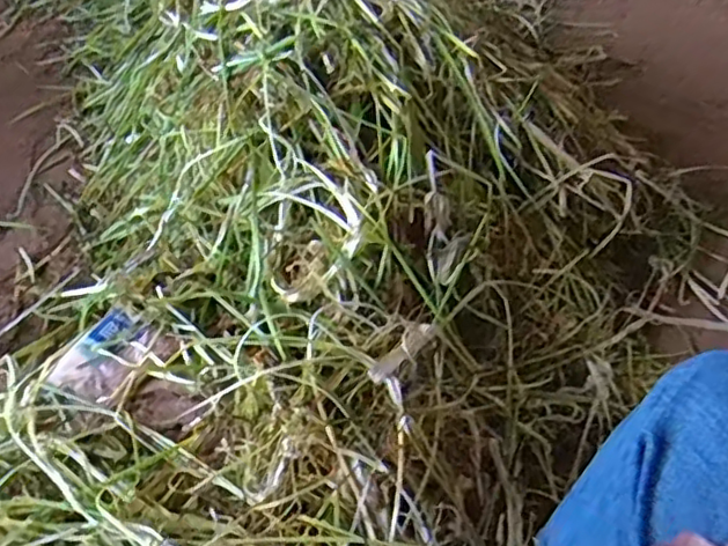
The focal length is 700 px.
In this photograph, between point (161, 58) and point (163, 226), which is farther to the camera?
point (161, 58)

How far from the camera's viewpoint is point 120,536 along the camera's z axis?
2.015ft

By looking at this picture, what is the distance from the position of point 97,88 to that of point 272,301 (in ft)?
2.20

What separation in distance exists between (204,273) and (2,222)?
422 mm

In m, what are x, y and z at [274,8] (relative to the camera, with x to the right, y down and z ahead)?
(-0.121, -0.360, 0.948)

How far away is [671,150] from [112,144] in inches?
37.57

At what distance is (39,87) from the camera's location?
123.6cm

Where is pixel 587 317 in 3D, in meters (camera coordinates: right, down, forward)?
(0.294, 0.059, 0.928)

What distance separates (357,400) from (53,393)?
0.33 metres

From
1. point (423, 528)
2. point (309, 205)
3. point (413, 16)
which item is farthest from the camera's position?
point (413, 16)

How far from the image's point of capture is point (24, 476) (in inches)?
26.78

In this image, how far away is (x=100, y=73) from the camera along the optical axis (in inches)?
49.80

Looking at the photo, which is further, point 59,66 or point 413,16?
point 59,66

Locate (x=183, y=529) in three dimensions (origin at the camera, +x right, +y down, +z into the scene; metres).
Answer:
(-0.166, 0.235, 0.638)

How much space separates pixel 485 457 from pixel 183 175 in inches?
20.40

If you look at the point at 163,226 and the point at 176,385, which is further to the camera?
the point at 163,226

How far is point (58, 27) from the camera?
1.39m

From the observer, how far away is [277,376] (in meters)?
0.73

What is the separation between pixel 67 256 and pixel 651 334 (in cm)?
83.4

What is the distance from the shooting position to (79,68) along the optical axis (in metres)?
1.29

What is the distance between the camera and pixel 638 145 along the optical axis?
1259 millimetres

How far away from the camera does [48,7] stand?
4.676 feet

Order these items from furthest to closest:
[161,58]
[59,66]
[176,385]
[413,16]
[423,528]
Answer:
[59,66] → [161,58] → [413,16] → [176,385] → [423,528]
